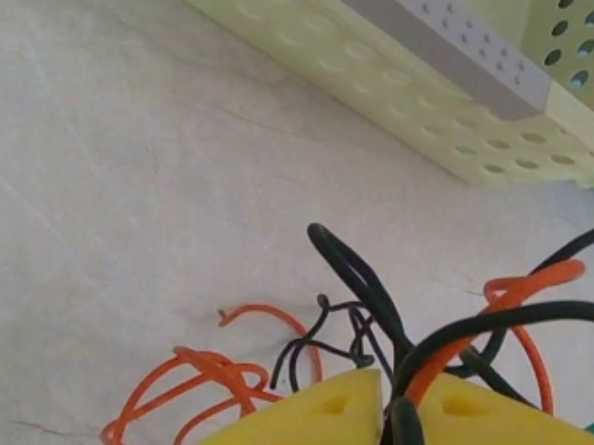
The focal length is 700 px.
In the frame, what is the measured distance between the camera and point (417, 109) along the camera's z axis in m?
0.216

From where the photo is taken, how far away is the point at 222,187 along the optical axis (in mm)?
213

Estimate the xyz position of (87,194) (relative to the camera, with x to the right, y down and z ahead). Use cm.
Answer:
(-5.5, -0.8, 19.4)

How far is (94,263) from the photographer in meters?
0.194

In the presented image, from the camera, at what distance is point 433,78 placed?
7.54 inches

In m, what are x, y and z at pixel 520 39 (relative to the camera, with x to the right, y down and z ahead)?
(0.095, -0.078, 0.282)

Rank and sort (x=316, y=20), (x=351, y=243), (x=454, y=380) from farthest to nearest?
1. (x=351, y=243)
2. (x=316, y=20)
3. (x=454, y=380)

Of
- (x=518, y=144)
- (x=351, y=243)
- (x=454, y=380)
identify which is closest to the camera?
(x=454, y=380)

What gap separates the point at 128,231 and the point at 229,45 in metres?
0.065

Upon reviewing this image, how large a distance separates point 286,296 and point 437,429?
0.482 ft

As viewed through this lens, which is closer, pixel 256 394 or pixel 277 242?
pixel 256 394

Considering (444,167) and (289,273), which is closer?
(289,273)

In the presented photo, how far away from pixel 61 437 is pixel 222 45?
11.7 cm

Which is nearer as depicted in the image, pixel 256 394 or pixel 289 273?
pixel 256 394

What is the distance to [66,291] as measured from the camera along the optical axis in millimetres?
190

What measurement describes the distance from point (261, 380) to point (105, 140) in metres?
0.082

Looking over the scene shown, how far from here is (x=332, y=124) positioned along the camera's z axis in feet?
0.771

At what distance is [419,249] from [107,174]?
111 mm

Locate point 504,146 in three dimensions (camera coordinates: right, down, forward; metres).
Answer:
(0.067, -0.024, 0.218)

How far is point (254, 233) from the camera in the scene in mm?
217

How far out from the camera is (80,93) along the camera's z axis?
0.195m

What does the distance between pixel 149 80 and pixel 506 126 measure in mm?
106

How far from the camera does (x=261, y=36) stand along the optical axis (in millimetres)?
210
